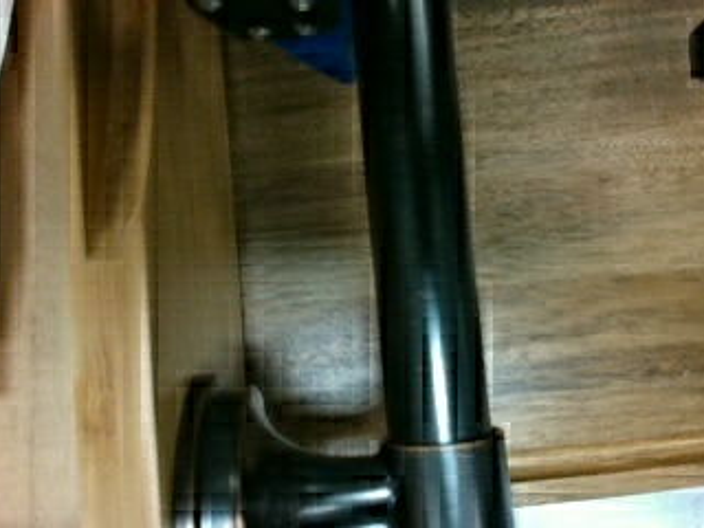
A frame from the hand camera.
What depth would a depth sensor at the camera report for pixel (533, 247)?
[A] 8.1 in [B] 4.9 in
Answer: A
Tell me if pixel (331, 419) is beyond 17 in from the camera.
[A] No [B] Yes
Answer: A
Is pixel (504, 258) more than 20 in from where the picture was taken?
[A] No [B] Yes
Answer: A
